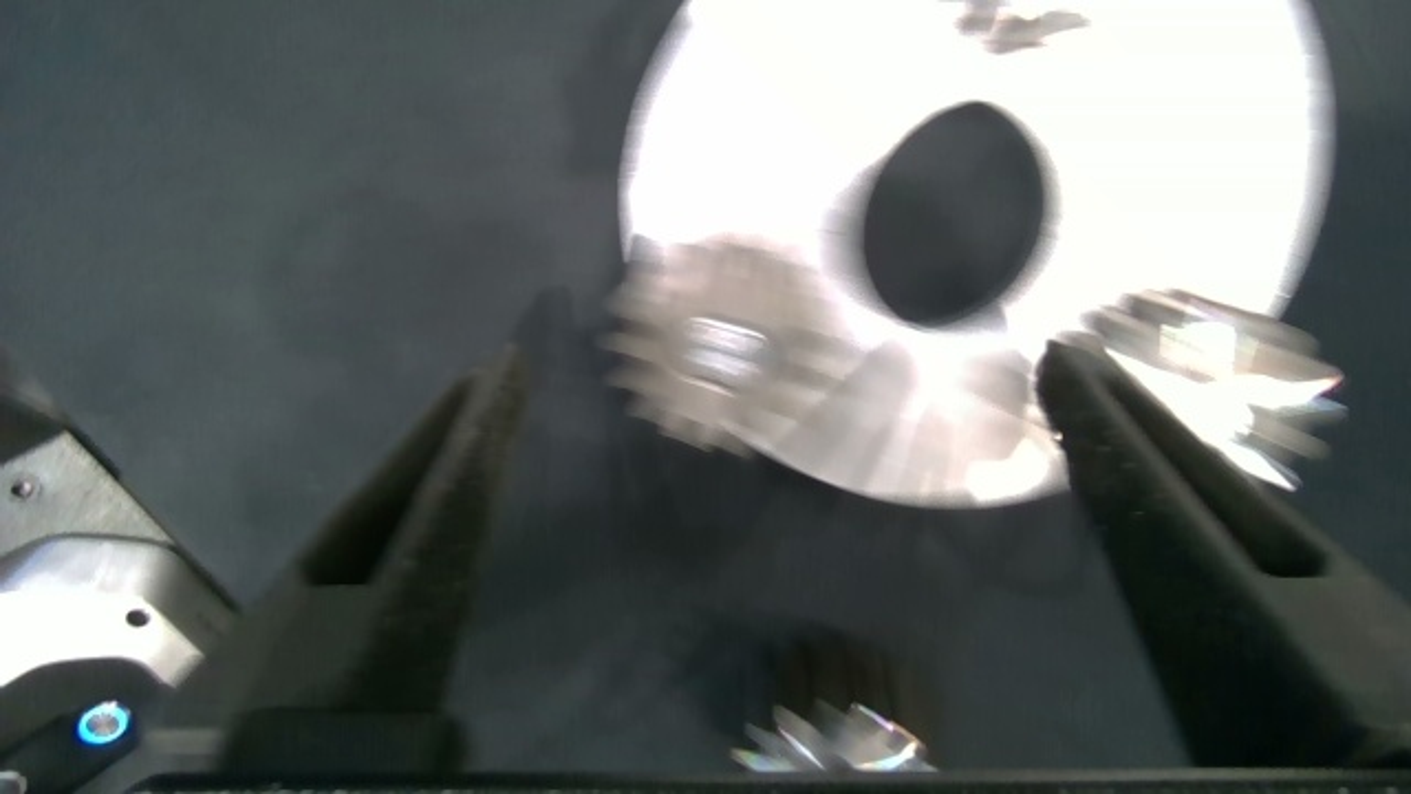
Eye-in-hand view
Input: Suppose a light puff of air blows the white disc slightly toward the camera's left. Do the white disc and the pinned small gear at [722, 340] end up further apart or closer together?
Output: closer together
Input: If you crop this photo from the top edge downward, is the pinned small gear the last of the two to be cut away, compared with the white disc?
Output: yes
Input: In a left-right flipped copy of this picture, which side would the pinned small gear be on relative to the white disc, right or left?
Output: right
